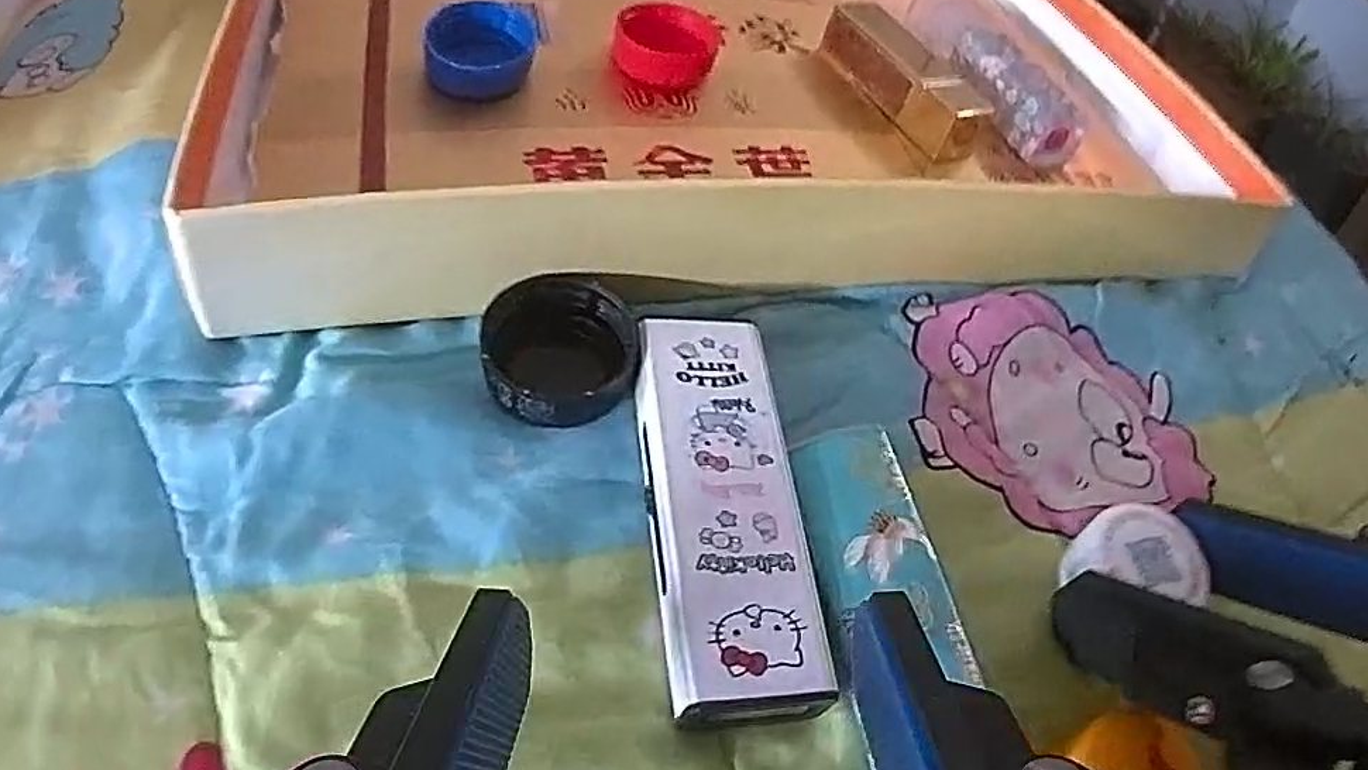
Query: Which way does the Hello Kitty case seen at (741, 614) need to move relative to the camera to reach the blue cap seen at (474, 41), farther or closer? Format: JSON
Result: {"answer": "farther"}
Query: Which side of the image should the white QR-code cap seen at (1140, 543) move toward to become horizontally centred? Format: JSON
Result: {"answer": "left"}
Query: The red bottle cap seen at (662, 47) stays put; if you carried the white QR-code cap seen at (1140, 543) there, would you move it right or left across the image? Format: JSON
Result: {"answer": "left"}
Query: Which direction, right or left, would a robot push the Hello Kitty case seen at (741, 614) to get it to the blue cap seen at (474, 41)? Format: JSON
Result: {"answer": "left"}
Query: At a 0.5 inches opening, is the Hello Kitty case seen at (741, 614) too wide for the gripper fingers? Format: JSON
Result: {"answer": true}
Query: Does the Hello Kitty case seen at (741, 614) have to move farther from or closer to the camera to get to the red bottle cap seen at (662, 47)? Format: JSON
Result: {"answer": "farther"}
Query: What depth direction, closer to the camera or farther from it, takes the red bottle cap seen at (662, 47) to the white QR-code cap seen at (1140, 543)? Format: JSON
Result: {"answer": "closer"}
Query: To head to the red bottle cap seen at (662, 47), should the white QR-code cap seen at (1140, 543) move down or up in the image? Format: JSON
Result: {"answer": "up"}
